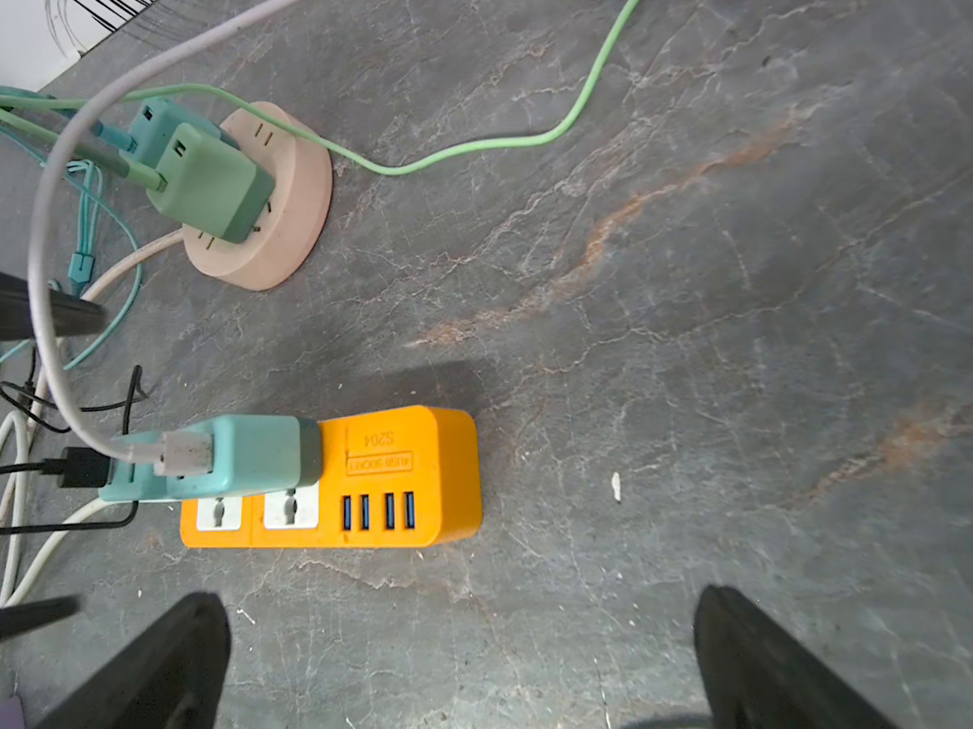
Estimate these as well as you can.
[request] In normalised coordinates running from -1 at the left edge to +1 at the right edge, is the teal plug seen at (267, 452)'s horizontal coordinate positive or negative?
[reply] negative
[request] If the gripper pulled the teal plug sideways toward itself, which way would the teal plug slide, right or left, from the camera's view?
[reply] right
